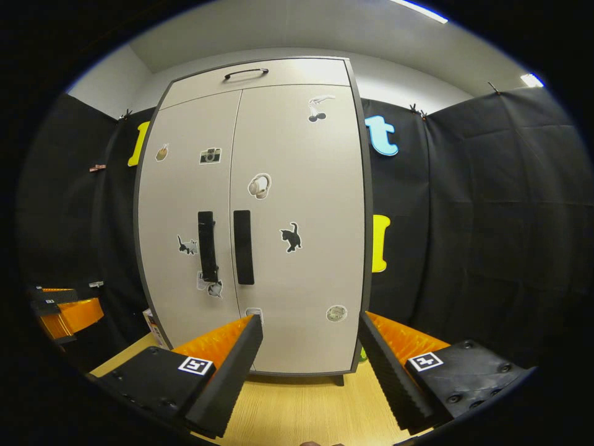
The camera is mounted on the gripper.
> Not the pixel distance, the real one: how far is the spot at pixel (264, 223) from the spot at pixel (288, 242)? No need to be exact.
6 cm
> The spot at pixel (333, 285) is how far from the spot at pixel (162, 325)? No need to be exact.
48 cm
> What's the straight distance from the spot at pixel (421, 306) over to the spot at pixel (308, 248)? No need to be exact.
99 cm
> Give me the range from the camera to the spot at pixel (264, 223). No need to be exact.
35 cm
> Estimate depth: the spot at pixel (259, 366). No need to be exact.
38 cm
> Under 48 cm from the camera, the spot at pixel (288, 242)?
yep
> The spot at pixel (421, 306) or the spot at pixel (308, 248), which one's closer?
the spot at pixel (308, 248)
